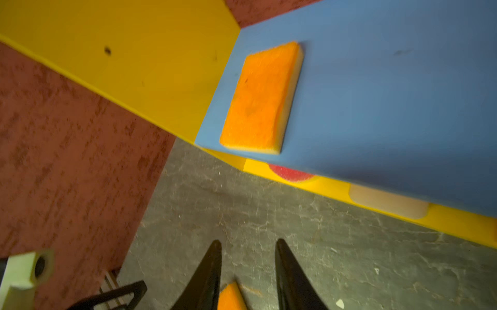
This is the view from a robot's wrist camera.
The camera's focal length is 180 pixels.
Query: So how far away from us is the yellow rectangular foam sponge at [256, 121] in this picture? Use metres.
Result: 0.178 metres
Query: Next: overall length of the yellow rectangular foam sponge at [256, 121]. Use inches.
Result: 4.6 inches
